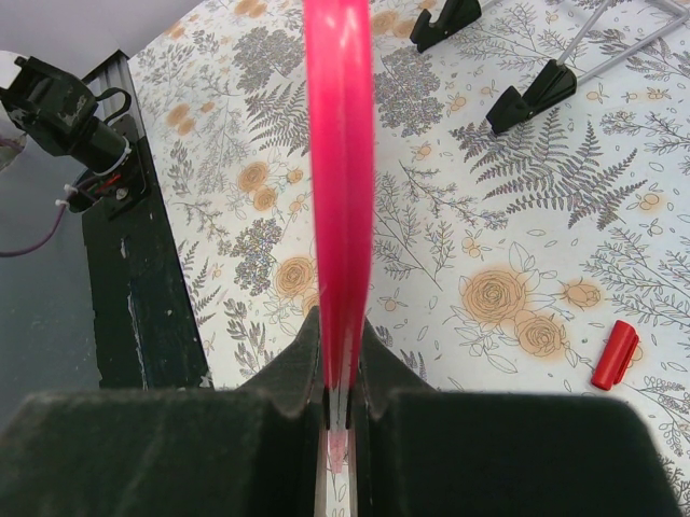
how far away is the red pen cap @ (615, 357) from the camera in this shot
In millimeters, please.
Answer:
About 249 mm from the camera.
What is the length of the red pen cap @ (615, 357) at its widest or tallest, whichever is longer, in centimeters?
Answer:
Best guess, 4 cm.
